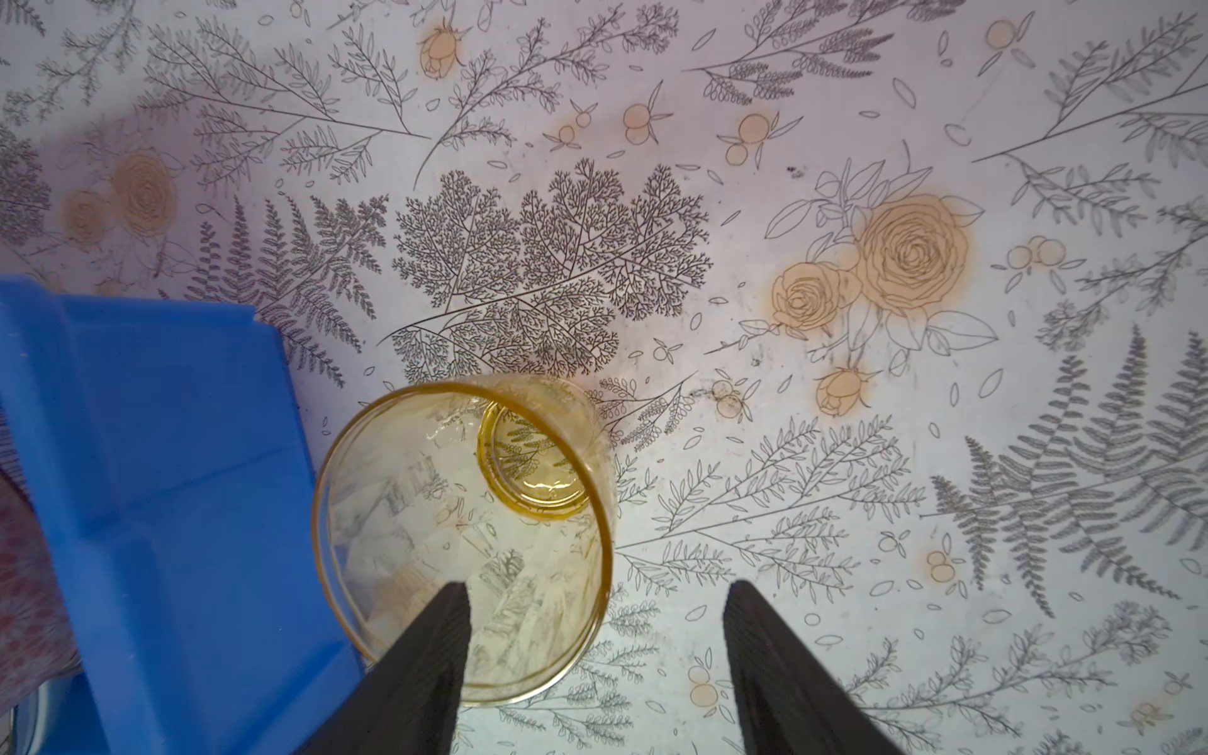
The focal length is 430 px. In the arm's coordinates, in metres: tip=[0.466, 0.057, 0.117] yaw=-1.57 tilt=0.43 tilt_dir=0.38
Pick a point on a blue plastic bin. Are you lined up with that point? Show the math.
Blue plastic bin: at (148, 391)
Going straight down, the gripper lands at: (600, 582)
Offset right in the picture ≈ -0.159 m
Offset up in the picture ≈ 0.040 m
Picture right, in the arm's axes = (cos(yaw), sin(yaw)) = (cos(-1.57), sin(-1.57)) = (0.001, -1.000)
Picture up, in the arm's axes = (-sin(yaw), cos(yaw)) = (1.000, 0.001)
Move = offset right × picture right + offset up × picture up = -0.159 × (0.001, -1.000) + 0.040 × (1.000, 0.001) = (0.040, 0.159) m
New position = tip + move = (0.466, 0.057) + (0.040, 0.159) = (0.506, 0.216) m
Length of the move = √(0.040² + 0.159²) = 0.164 m
Lined up (within 0.02 m)? 0.164 ≥ 0.02, so no
